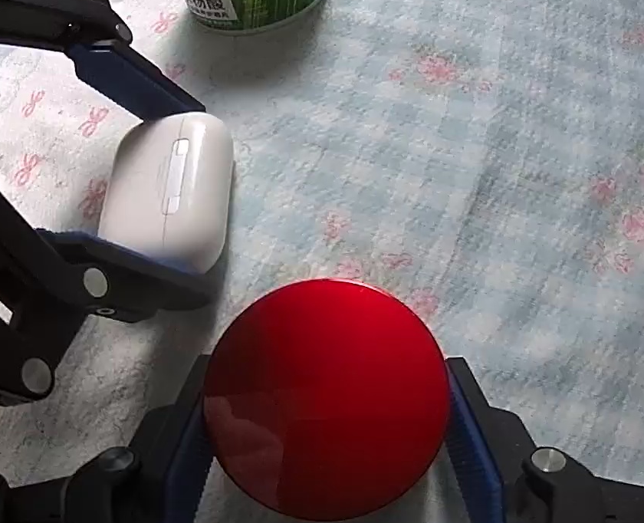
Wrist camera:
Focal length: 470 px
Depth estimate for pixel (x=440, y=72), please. Roughly 0.158 metres
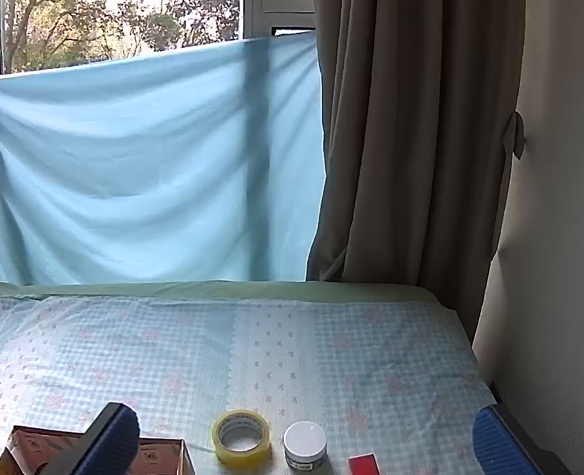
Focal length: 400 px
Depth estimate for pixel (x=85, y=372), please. Roughly 0.712 metres
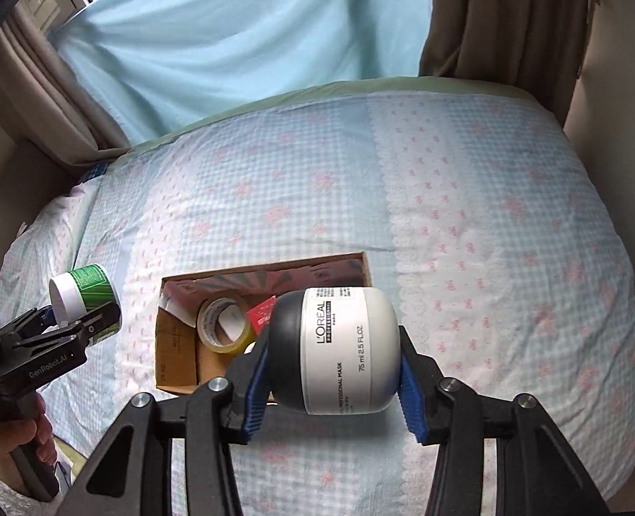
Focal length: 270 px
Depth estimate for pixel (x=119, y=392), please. Roughly 0.418 metres
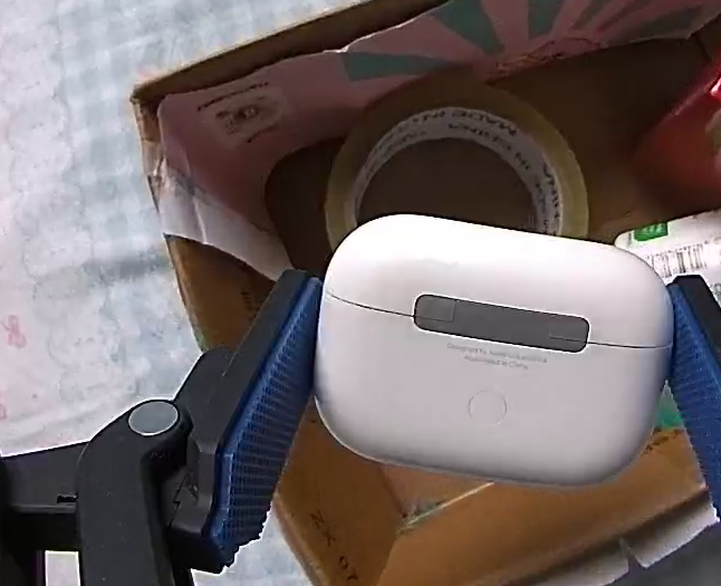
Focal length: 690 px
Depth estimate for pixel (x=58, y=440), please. Roughly 0.301 metres
